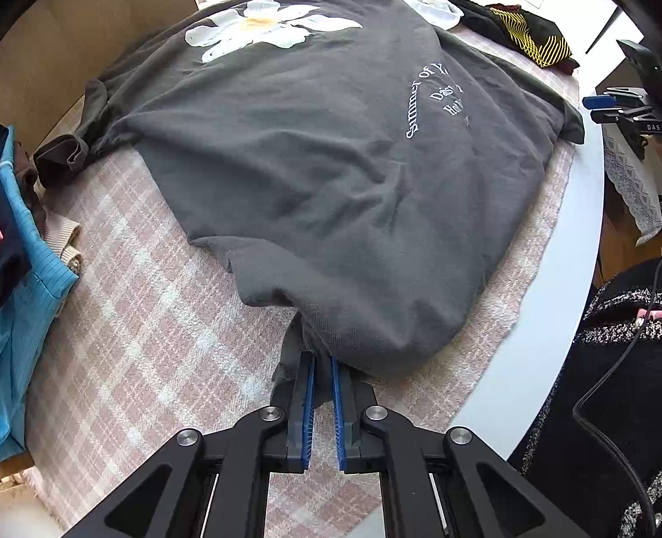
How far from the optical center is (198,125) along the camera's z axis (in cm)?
20.3

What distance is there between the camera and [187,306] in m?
0.168

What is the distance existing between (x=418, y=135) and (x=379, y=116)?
0.126ft

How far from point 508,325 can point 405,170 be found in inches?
5.50

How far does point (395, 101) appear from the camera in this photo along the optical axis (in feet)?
0.701

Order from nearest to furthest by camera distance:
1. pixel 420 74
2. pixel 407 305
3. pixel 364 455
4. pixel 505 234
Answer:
pixel 364 455 < pixel 407 305 < pixel 505 234 < pixel 420 74

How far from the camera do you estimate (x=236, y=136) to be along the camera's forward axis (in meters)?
0.197

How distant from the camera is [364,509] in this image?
0.451 feet

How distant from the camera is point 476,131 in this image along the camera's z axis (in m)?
0.205

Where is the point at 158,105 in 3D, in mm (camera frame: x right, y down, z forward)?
(-184, -183, 212)

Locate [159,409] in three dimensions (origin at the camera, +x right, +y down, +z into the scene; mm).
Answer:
(-125, 99, 148)

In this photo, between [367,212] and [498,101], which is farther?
[498,101]

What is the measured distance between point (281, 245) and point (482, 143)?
20.0 centimetres

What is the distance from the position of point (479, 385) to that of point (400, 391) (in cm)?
6.0

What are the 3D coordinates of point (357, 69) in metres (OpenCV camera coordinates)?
(0.029, -0.209, 0.226)

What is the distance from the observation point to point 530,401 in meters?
0.153

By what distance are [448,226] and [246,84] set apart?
0.234 metres

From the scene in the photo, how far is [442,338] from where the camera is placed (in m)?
0.155

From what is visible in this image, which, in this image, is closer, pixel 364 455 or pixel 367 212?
pixel 364 455

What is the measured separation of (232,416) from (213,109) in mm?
263

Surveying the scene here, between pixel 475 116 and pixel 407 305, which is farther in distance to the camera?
pixel 475 116

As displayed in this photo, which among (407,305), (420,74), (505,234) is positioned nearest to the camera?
(407,305)

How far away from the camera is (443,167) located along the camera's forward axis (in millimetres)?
188
